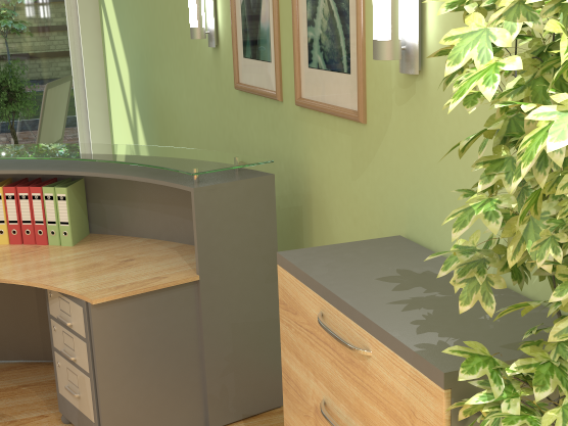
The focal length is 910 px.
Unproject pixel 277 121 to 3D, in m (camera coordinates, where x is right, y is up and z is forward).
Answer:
(-0.03, 0.44, 4.33)

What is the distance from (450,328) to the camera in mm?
2289

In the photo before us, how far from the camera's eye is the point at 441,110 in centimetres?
286

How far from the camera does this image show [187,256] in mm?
3993

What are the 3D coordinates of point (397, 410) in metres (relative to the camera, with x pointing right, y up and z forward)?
(0.29, -0.50, 2.27)

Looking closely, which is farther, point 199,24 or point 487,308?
point 199,24

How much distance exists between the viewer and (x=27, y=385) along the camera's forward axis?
443 cm

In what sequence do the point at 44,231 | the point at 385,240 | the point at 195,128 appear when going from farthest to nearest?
the point at 195,128
the point at 44,231
the point at 385,240

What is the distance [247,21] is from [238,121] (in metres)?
0.58

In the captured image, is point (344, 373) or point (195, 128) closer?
point (344, 373)

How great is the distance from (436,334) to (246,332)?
175 cm

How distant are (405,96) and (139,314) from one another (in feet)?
4.50

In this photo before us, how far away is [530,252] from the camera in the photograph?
1632 mm

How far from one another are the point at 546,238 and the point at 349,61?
2.02 metres

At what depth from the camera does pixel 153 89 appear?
6.91m

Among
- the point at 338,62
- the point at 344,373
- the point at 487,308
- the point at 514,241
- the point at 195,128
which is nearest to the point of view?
the point at 514,241

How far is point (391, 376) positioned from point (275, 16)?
7.50ft

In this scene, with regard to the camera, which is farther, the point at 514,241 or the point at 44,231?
the point at 44,231

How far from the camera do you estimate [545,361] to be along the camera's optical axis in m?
1.75

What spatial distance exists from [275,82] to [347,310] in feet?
6.56

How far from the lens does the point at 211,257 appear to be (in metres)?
3.74

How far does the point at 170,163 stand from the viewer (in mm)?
3849

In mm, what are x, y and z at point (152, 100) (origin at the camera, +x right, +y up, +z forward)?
(-1010, 862, 6996)
